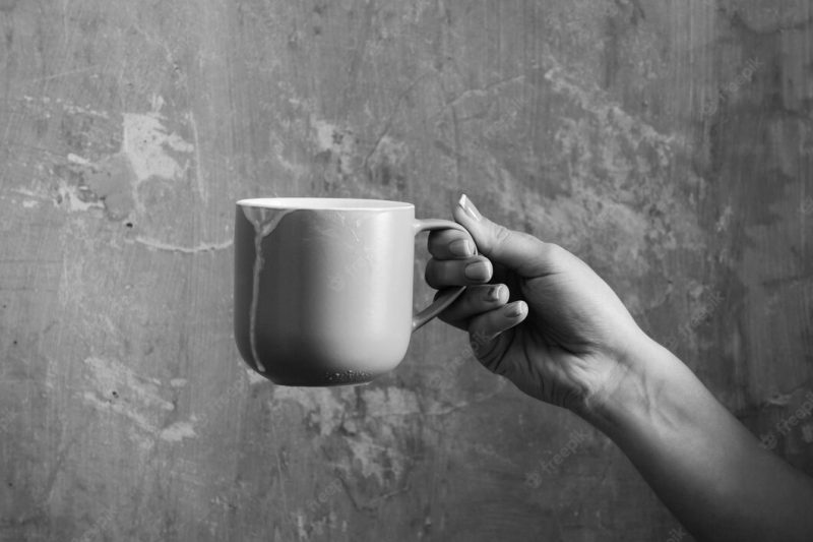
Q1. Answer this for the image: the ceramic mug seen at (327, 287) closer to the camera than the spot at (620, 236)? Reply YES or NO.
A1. YES

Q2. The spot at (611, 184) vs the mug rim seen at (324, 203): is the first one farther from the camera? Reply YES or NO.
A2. YES

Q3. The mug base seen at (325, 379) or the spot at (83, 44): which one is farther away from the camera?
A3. It would be the spot at (83, 44).

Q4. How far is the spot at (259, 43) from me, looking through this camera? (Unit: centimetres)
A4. Depth: 95 centimetres.

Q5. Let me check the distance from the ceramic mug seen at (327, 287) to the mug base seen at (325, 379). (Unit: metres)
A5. Around 0.05 metres, point to point.

